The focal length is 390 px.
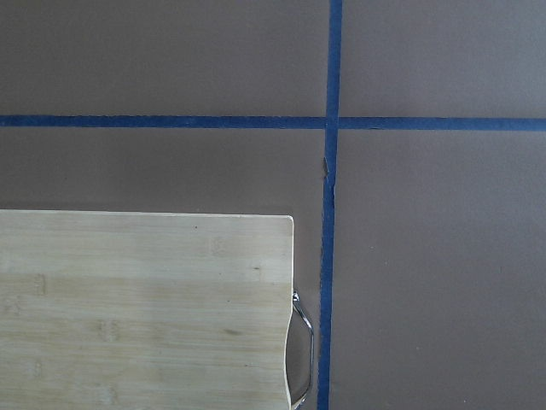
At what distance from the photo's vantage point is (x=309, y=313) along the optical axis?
0.347m

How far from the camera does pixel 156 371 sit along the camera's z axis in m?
0.341

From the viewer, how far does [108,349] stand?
34.2 centimetres

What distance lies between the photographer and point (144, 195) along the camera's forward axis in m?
0.348

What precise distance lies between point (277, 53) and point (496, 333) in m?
0.306

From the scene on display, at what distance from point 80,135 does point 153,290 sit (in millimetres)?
152

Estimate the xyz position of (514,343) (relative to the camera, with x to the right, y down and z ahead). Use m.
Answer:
(0.209, 0.121, 0.340)

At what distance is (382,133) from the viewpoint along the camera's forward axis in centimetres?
33.3

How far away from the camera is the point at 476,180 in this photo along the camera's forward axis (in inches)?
13.05

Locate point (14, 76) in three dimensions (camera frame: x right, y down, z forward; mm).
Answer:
(-230, -113, 348)

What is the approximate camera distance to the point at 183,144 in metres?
0.343

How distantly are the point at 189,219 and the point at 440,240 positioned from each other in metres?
0.215

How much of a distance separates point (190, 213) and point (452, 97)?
24.3 cm

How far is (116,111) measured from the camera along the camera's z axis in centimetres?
34.4

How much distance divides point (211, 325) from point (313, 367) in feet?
0.324

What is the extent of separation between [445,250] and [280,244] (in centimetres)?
14.2

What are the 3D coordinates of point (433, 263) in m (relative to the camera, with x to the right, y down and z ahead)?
(0.138, 0.052, 0.339)

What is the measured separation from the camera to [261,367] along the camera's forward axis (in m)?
0.337
